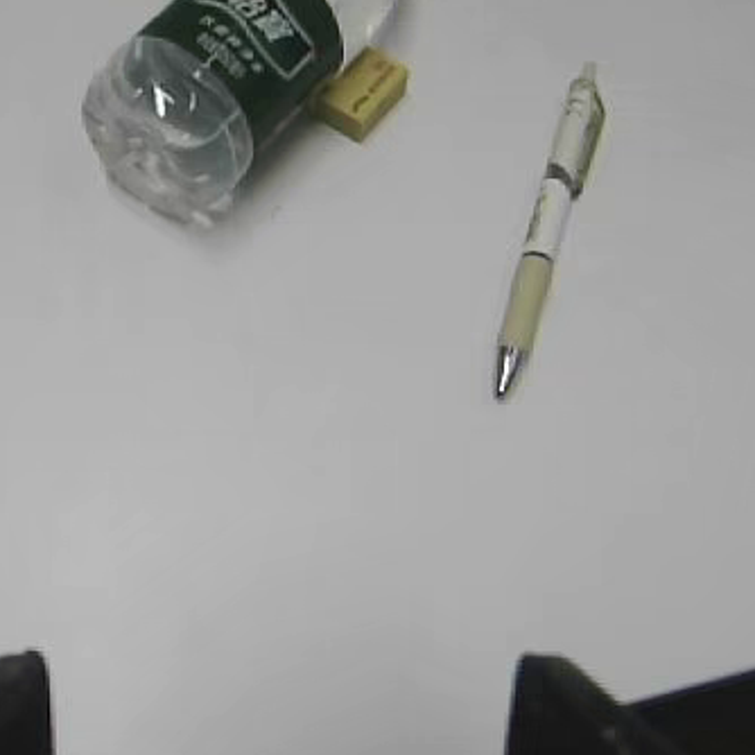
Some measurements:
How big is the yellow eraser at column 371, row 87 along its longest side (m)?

0.035 meters

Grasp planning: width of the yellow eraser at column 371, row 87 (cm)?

2.2 centimeters

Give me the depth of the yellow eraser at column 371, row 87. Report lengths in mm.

412 millimeters

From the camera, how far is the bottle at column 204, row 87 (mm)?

360 millimeters

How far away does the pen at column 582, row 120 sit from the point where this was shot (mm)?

406 millimeters

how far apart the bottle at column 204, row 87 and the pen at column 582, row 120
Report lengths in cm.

14.3 centimeters

